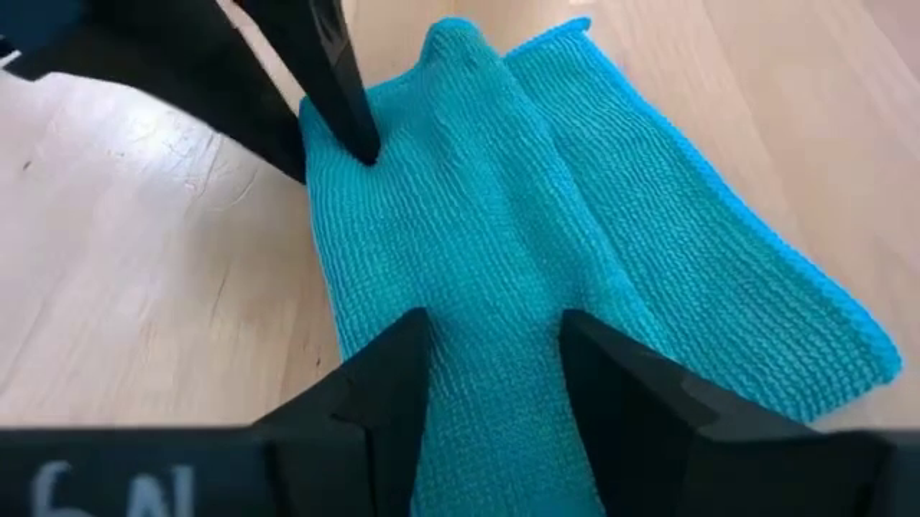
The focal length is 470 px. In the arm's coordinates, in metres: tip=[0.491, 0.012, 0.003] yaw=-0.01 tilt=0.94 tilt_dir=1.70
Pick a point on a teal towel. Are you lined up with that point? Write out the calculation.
Teal towel: pixel (541, 206)
Spot straight below the gripper: (504, 338)
Gap right in the picture ≈ 0.012 m
Gap up in the picture ≈ 0.032 m
Picture right, in the arm's axes = (cos(yaw), sin(yaw)) = (cos(-0.01), sin(-0.01)) = (1.000, -0.010)
Picture up, in the arm's axes = (-sin(yaw), cos(yaw)) = (0.010, 1.000)
Move = gap right · picture right + gap up · picture up = 0.012 · (1.000, -0.010) + 0.032 · (0.010, 1.000) = (0.012, 0.032) m
Target = tip + move = (0.491, 0.012) + (0.012, 0.032) = (0.503, 0.044) m
Distance to move = √(0.012² + 0.032²) = 0.034 m
Lined up (within 0.02 m)? 0.034 ≥ 0.02, so no
